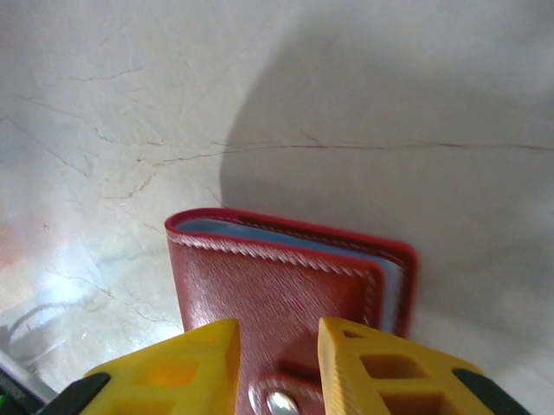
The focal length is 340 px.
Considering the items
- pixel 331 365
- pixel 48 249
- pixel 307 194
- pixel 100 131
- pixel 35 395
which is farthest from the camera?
pixel 35 395

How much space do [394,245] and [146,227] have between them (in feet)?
0.338

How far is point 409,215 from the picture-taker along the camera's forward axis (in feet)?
0.297

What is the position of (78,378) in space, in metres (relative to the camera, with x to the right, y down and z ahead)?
(-0.146, 0.127, 0.252)

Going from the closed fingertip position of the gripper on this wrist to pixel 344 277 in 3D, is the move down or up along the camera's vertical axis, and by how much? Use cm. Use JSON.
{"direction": "up", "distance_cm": 1.8}

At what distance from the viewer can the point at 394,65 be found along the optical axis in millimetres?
80

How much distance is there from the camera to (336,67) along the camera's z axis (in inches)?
3.40

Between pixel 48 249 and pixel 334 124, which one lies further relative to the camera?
pixel 48 249

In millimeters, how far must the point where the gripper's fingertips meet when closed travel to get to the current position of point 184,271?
37

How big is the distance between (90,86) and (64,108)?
0.023 m

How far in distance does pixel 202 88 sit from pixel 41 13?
8.1 centimetres

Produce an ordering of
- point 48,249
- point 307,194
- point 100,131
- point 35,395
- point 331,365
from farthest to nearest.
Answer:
point 35,395, point 48,249, point 100,131, point 307,194, point 331,365

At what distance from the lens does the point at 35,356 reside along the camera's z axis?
11.07 inches

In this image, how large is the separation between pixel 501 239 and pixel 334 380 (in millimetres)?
53

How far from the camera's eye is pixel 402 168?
0.087 m

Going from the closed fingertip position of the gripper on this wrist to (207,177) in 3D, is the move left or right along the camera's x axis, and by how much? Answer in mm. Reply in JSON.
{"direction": "left", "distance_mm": 25}

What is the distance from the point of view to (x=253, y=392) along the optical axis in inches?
4.29

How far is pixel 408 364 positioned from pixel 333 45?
75mm

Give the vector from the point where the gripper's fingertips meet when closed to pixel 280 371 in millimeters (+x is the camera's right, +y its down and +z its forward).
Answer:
(1, 15, 11)

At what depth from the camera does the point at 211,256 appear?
10.2cm

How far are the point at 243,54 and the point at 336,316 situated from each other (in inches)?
3.04

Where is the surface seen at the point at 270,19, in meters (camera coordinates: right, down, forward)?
(-0.001, -0.050, 0.090)

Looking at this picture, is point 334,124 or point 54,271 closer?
point 334,124

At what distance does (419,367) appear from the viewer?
65 millimetres

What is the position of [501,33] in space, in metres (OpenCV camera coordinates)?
(0.046, -0.036, 0.068)

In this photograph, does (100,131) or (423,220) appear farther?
(100,131)

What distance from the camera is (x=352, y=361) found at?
0.066m
